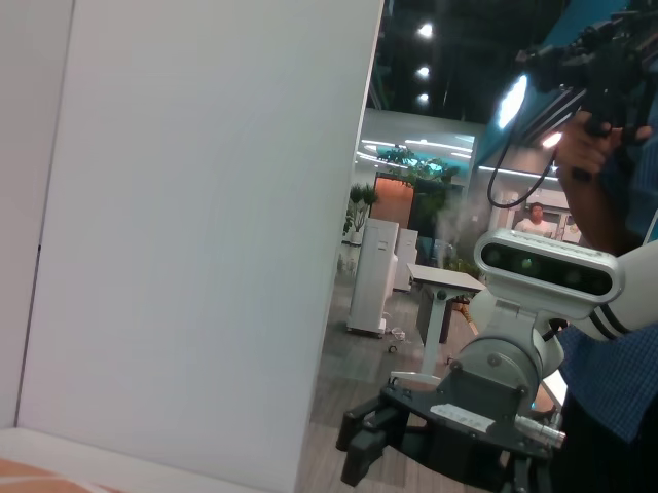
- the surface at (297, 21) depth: 0.71m
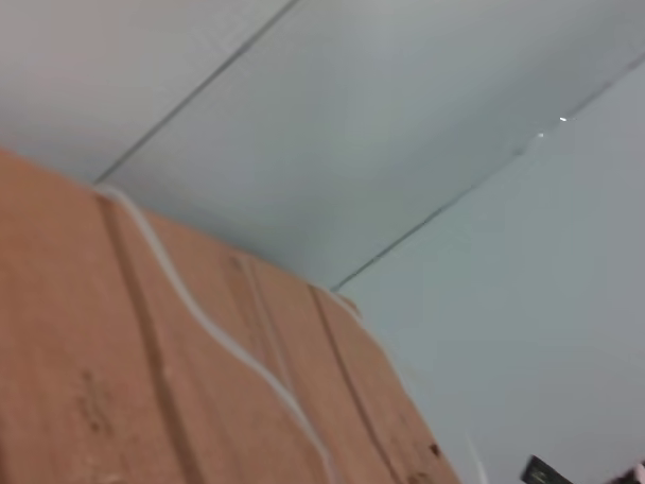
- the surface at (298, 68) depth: 0.69m
